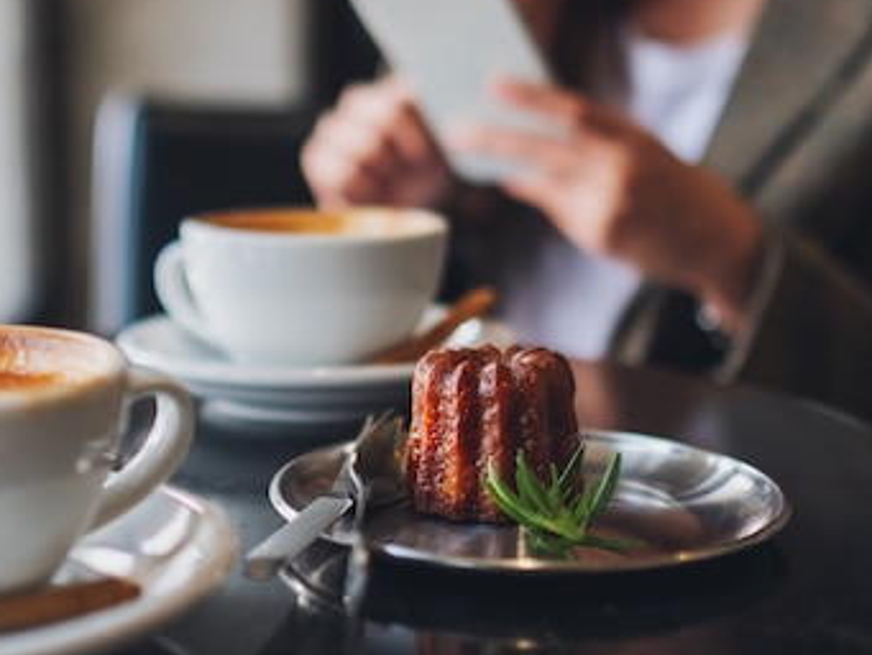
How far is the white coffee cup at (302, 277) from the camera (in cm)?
76.2
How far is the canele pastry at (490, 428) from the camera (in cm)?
56.9
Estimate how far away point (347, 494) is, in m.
0.577
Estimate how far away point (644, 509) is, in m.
0.566
